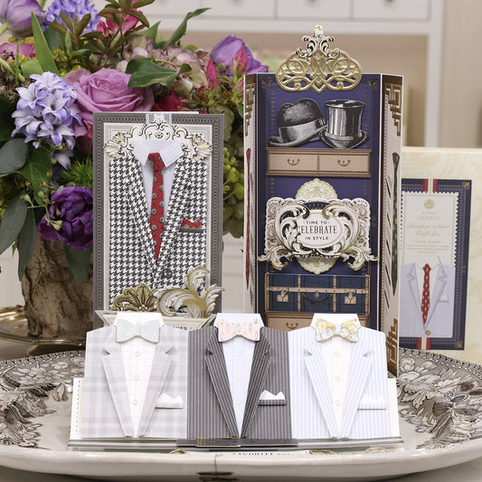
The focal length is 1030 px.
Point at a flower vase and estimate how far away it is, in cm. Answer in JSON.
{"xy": [56, 297], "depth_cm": 99.5}
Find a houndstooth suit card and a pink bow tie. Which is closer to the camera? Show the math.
Houndstooth suit card: pixel (132, 206), depth ≈ 88.3 cm
Pink bow tie: pixel (238, 329), depth ≈ 79.8 cm
Depths: 79.8 < 88.3
Answer: pink bow tie
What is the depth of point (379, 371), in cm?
79.7
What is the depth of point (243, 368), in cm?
79.0
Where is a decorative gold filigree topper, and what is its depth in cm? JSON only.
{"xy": [318, 67], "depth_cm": 90.5}
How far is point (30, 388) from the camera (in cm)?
87.1
